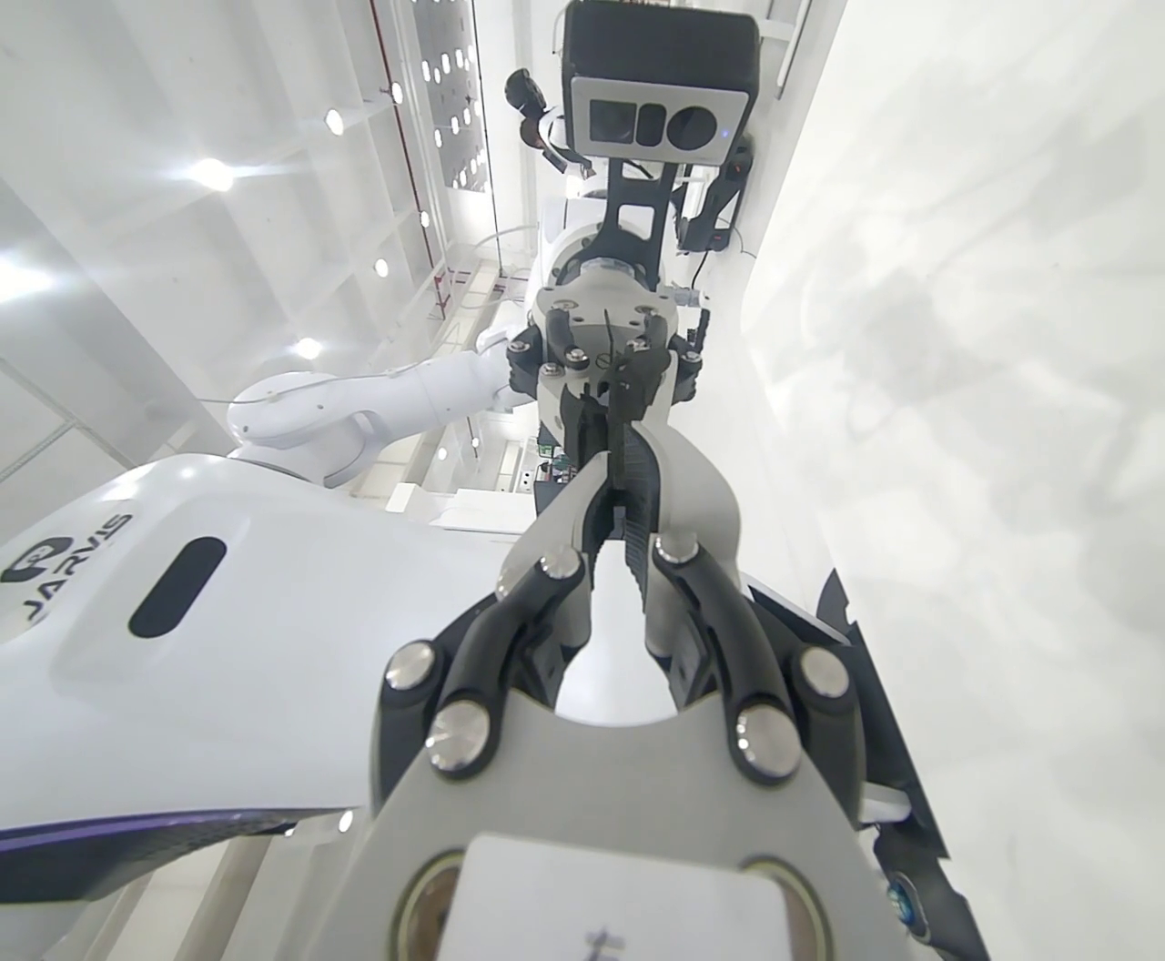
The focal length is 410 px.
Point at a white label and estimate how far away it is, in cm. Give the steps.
Pixel: (528, 899)
Edge pixels: (454, 897), (783, 897)
Span in the image = 783 - 454 = 329 px
Physical span ~ 3.7 cm
Distance from the camera = focal length * physical span / span in the image = 410 * 3.7 / 329 = 4.6 cm
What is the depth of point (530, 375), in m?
0.184
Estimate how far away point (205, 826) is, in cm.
26.6
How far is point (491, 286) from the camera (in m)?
6.164
